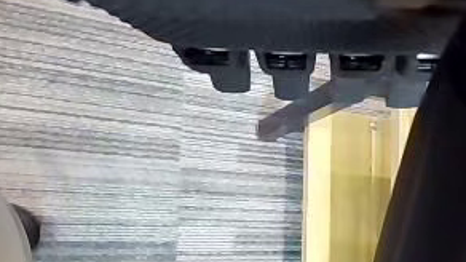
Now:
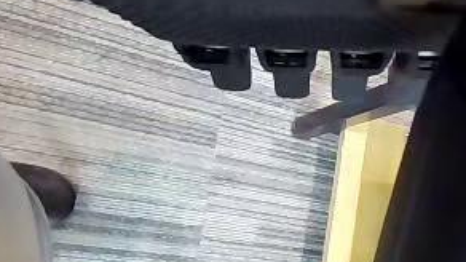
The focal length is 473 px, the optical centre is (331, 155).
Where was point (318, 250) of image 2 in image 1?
[297, 250]
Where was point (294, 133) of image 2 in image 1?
[259, 136]
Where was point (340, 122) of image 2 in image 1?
[303, 119]
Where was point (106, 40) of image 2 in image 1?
[51, 64]
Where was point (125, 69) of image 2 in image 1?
[75, 91]
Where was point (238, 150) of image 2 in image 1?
[204, 160]
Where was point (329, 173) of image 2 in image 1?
[299, 171]
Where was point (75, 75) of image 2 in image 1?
[24, 104]
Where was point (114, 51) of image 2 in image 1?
[61, 75]
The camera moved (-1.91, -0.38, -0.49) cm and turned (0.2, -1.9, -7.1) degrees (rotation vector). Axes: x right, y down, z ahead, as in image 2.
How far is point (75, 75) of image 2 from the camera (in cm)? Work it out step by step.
Match in image 1: (24, 104)
Lens distortion: small
Corrected for the turn = (24, 104) rotated by (-0.2, 1.9, 7.1) degrees = (54, 71)
Parallax in x = 54 - 75 = -21 px
Pixels from centre = 54 - 331 = -277 px
Depth = (focal length · move right - pixels from centre · move ahead) / parallax = (473 · (-1.91) - (-277) · (-0.49)) / (-21) = (-903.43 - 135.73) / (-21) = -1039.16 / (-21) = 49.5 cm
